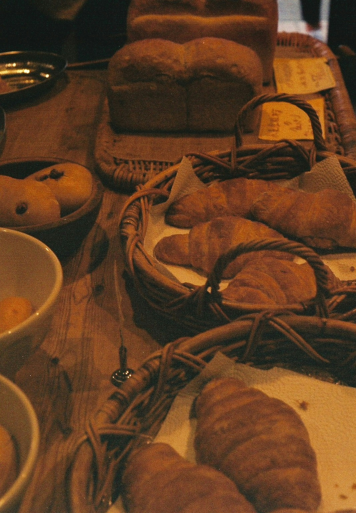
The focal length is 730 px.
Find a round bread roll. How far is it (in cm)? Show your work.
Pixel: (66, 184)
Opposite edges: (37, 171), (88, 196)
Size in the image = sqrt((88 - 37)**2 + (196 - 171)**2) = 57 px
True size ~ 5.5 cm
Distance from the camera = focal length * true size / size in the image = 730 * 5.5 / 57 = 70.4 cm
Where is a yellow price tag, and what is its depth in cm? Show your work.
Pixel: (289, 120)
Opposite edges: (260, 124), (324, 116)
Size in the image = sqrt((324 - 260)**2 + (124 - 116)**2) = 64 px
True size ~ 8.6 cm
Distance from the camera = focal length * true size / size in the image = 730 * 8.6 / 64 = 98.1 cm
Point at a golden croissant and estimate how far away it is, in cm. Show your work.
Pixel: (215, 244)
Opposite edges: (153, 252), (281, 236)
Size in the image = sqrt((281 - 153)**2 + (252 - 236)**2) = 129 px
True size ~ 12.3 cm
Distance from the camera = focal length * true size / size in the image = 730 * 12.3 / 129 = 69.6 cm
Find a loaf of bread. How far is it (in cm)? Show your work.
Pixel: (183, 85)
Opposite edges: (107, 91), (261, 79)
Size in the image = sqrt((261 - 107)**2 + (91 - 79)**2) = 154 px
True size ~ 20.3 cm
Distance from the camera = focal length * true size / size in the image = 730 * 20.3 / 154 = 96.2 cm
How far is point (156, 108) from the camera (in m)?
0.970
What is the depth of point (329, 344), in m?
0.584
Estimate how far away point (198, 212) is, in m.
0.743
